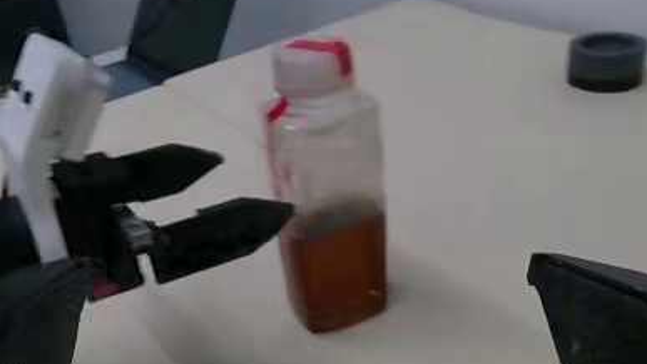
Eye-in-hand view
Holding the camera still, in which sideways direction must the small dark round cap located at (609, 60) be moved to be centred in the image? Return JSON. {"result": "left"}
Assess: is the bottle located at (323, 124) narrow enough for a finger spread of 11cm? Return JSON. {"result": true}
Is the small dark round cap located at (609, 60) found to the left or right of the bottle located at (323, 124) in this wrist-cam image? Return JSON. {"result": "right"}
To be at the small dark round cap located at (609, 60), must the bottle located at (323, 124) go farther from the camera or closer to it? Return JSON. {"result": "farther"}
Up or down: where is the small dark round cap located at (609, 60) in the image relative to the bottle located at (323, 124)? Return JSON. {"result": "up"}
